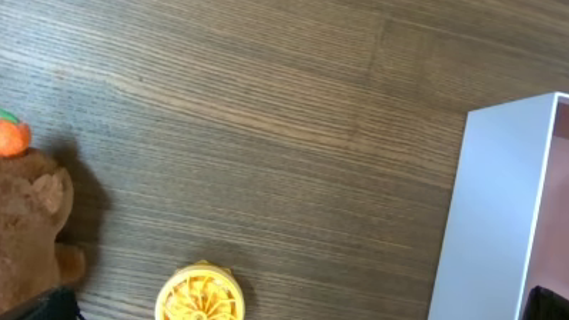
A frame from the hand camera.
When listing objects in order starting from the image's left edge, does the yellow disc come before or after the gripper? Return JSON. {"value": "before"}
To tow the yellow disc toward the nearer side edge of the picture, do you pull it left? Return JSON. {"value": "yes"}
